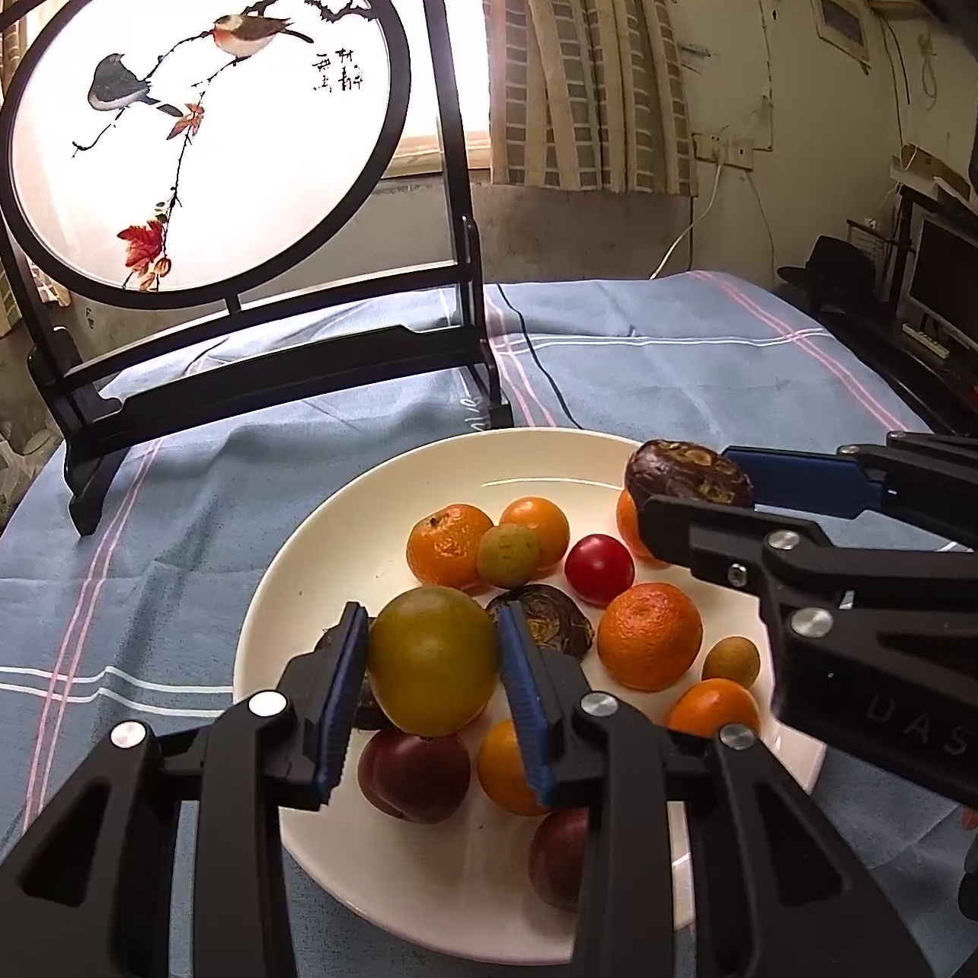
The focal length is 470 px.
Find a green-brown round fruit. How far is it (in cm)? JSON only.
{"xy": [507, 558], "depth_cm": 18.8}
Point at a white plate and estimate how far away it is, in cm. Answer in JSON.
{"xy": [452, 888], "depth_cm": 12.1}
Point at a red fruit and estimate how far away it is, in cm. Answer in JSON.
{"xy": [600, 569], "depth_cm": 19.4}
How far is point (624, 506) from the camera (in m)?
0.214
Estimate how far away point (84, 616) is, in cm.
23.6
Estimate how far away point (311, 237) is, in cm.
27.6
